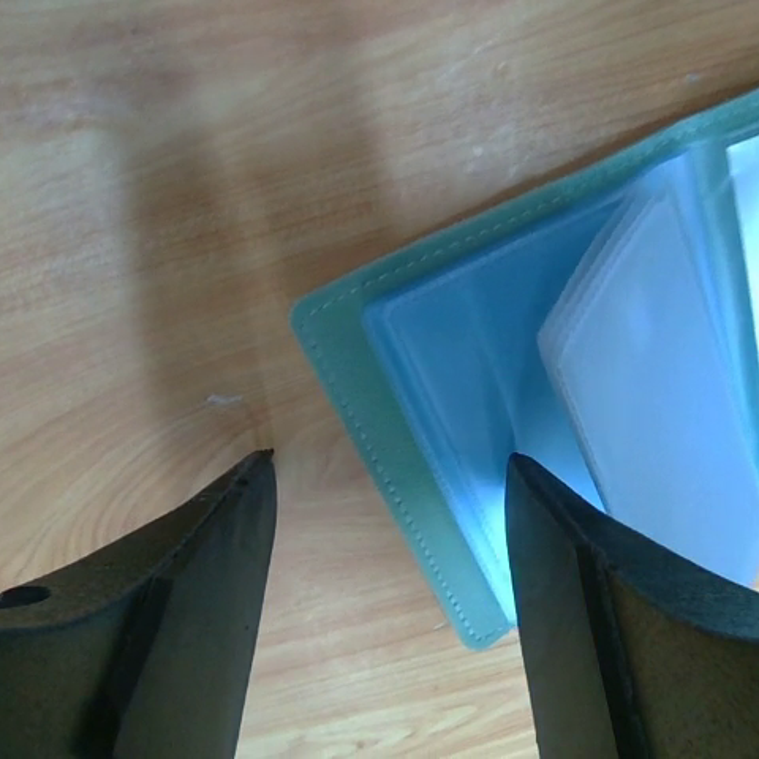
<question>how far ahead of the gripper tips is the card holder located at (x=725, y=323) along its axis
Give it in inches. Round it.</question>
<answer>1 in</answer>
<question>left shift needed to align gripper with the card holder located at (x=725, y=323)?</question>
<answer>No</answer>
